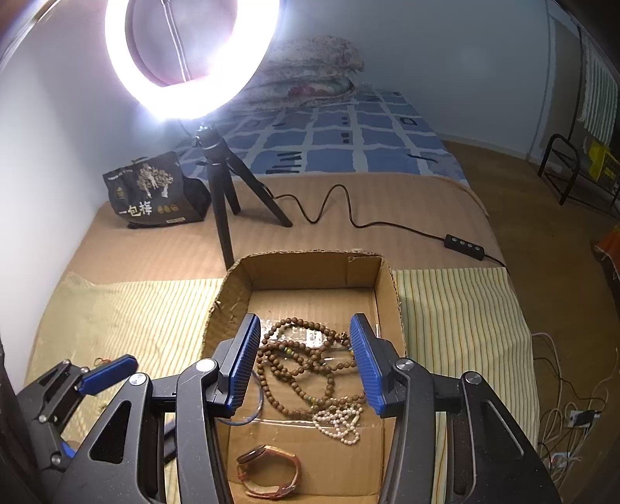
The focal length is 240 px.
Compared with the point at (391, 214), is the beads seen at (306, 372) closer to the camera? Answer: yes
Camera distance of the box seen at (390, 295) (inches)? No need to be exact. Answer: 9 inches
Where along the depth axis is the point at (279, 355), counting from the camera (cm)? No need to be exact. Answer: 24 centimetres
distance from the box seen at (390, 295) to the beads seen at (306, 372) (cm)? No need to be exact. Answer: 11 centimetres
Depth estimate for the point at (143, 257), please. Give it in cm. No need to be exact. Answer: 38 centimetres
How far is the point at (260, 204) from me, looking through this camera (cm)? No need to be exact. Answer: 43 centimetres
